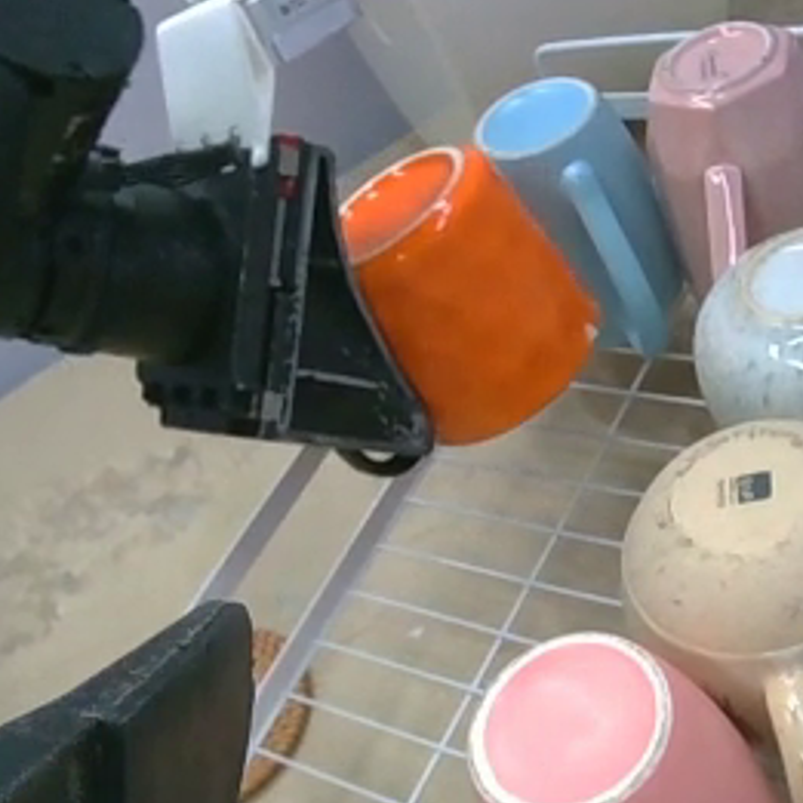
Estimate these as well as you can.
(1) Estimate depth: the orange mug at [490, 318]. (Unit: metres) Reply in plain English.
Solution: The camera is separated from the orange mug at [490, 318] by 0.442 metres.
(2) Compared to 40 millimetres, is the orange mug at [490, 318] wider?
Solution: Yes
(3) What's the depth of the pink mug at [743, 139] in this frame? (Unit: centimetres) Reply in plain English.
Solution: The pink mug at [743, 139] lies at roughly 48.0 centimetres from the camera.
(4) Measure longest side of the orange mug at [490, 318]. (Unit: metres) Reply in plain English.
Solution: The physical length of the orange mug at [490, 318] comes to roughly 0.109 metres.
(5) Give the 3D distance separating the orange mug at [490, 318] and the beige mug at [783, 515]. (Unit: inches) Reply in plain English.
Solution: The segment joining the orange mug at [490, 318] and the beige mug at [783, 515] has a length of 5.6 inches.
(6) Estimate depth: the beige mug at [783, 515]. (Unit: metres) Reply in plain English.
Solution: In camera coordinates, the beige mug at [783, 515] has a depth of 0.354 metres.
